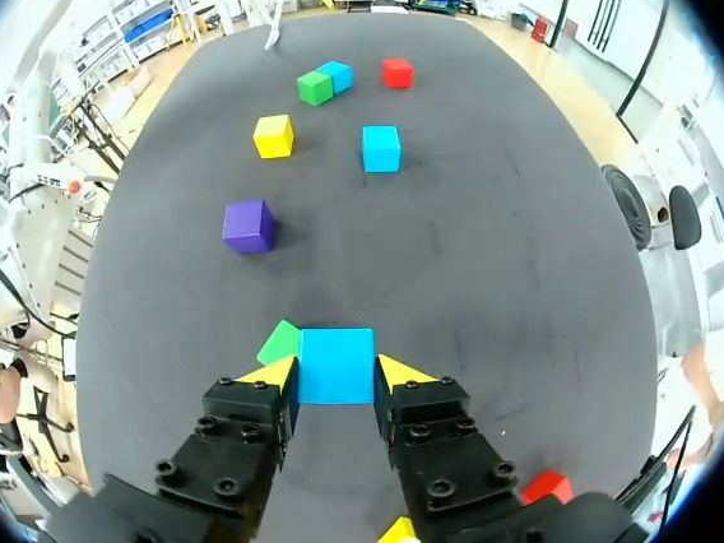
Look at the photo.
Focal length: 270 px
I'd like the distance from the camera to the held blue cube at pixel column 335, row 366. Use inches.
About 4.0 in.
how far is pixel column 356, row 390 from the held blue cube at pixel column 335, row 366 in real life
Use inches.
It's about 0.5 in.
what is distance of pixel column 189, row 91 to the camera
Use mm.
About 302 mm from the camera.
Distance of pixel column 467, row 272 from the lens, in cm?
The camera is 19.8 cm from pixel column 467, row 272.
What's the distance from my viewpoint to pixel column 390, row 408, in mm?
Roughly 73 mm.
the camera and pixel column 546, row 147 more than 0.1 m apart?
yep
